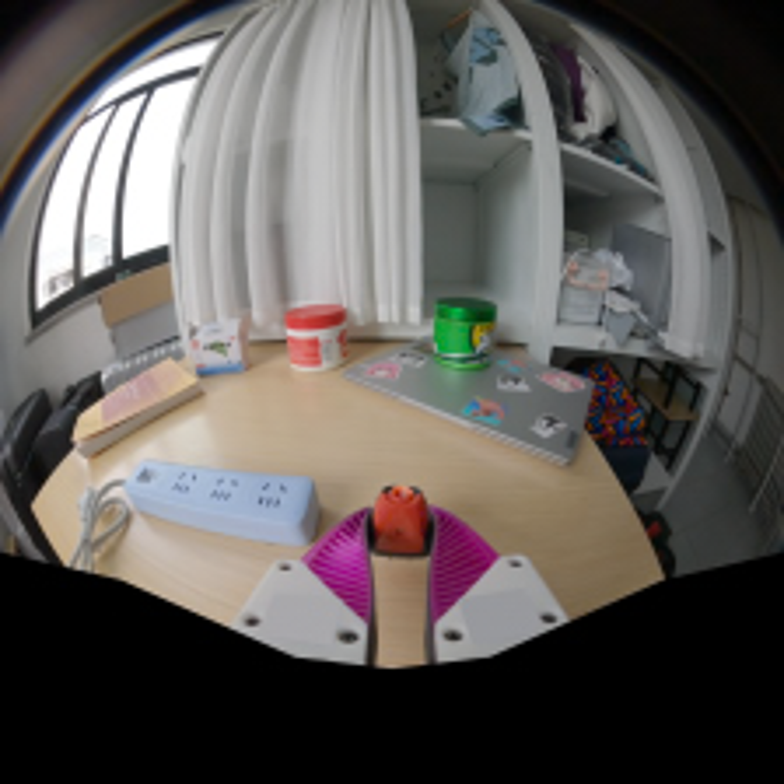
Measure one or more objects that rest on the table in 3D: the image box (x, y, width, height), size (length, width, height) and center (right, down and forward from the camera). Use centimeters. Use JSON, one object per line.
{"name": "white power strip", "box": [126, 462, 192, 84], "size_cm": [19.3, 4.3, 3.4], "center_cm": [-14.8, 9.0, 20.0]}

